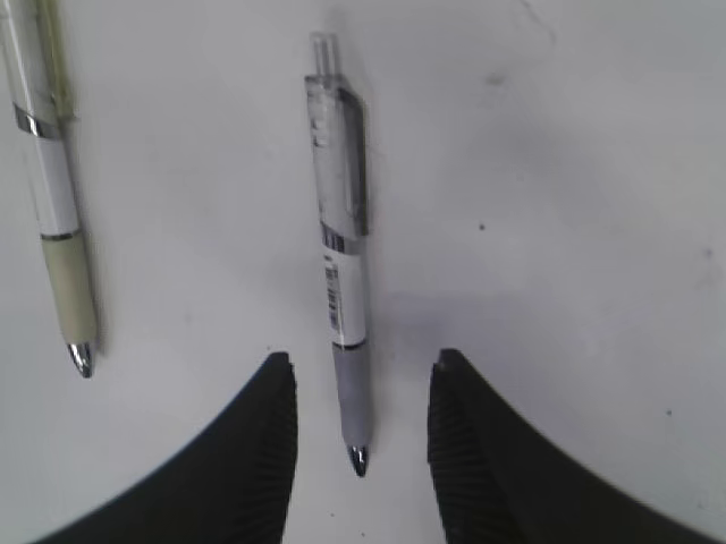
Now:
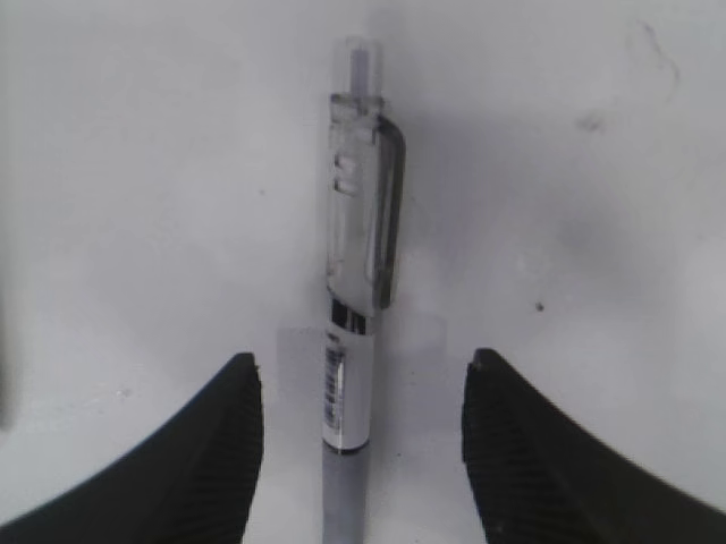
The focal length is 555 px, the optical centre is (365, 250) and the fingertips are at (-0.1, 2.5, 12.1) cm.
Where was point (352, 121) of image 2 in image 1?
[320, 94]
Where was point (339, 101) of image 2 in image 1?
[310, 80]
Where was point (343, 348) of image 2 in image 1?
[335, 265]
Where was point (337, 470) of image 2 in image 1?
[344, 362]
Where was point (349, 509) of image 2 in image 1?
[357, 389]
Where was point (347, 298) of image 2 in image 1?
[334, 227]
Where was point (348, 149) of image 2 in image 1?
[320, 114]
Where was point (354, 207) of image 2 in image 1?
[330, 157]
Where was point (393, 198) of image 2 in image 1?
[358, 149]
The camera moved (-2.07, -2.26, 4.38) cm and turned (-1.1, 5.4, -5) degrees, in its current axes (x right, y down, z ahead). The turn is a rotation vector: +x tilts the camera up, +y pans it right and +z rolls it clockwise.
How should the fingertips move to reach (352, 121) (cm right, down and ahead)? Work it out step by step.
Match in image 1: (320, 94)
Lens distortion: small
With the camera's turn undone = (320, 94) rotated by (1.1, -5.4, 5) degrees = (281, 75)
Parallax in x = 281 - 352 = -71 px
Pixels from centre = 281 - 365 = -84 px
Depth = (focal length * move right - pixels from centre * move ahead) / parallax = (555 * (-2.07) - (-84) * 4.38) / (-71) = (-1148.85 - (-367.92)) / (-71) = -780.93 / (-71) = 11.0 cm
Right of the camera = (x - centre x) * depth / focal length = (352 - 365) * 11.0 / 555 = -0.3 cm
Down from the camera = (y - centre y) * depth / focal length = (121 - 250) * 11.0 / 555 = -2.6 cm
Offset = (right, down, depth) - fingertips = (-0.3, -2.6, 11.0) - (-0.1, 2.5, 12.1) = (-0.2, -5.1, -1.1) cm
Would closing now pinch that exact spot? no
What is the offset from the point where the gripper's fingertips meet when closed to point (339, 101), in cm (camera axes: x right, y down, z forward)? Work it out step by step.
Match in image 1: (310, 80)
Lens distortion: small
With the camera's turn undone = (310, 80) rotated by (1.1, -5.4, 5) degrees = (272, 59)
Parallax in x = 272 - 339 = -67 px
Pixels from centre = 272 - 365 = -93 px
Depth = (focal length * move right - pixels from centre * move ahead) / parallax = (555 * (-2.07) - (-93) * 4.38) / (-67) = (-1148.85 - (-407.34)) / (-67) = -741.51 / (-67) = 11.1 cm
Right of the camera = (x - centre x) * depth / focal length = (339 - 365) * 11.1 / 555 = -0.5 cm
Down from the camera = (y - centre y) * depth / focal length = (101 - 250) * 11.1 / 555 = -3.0 cm
Offset = (right, down, depth) - fingertips = (-0.5, -3.0, 11.1) - (-0.1, 2.5, 12.1) = (-0.4, -5.5, -1.0) cm
Would closing now pinch that exact spot? no
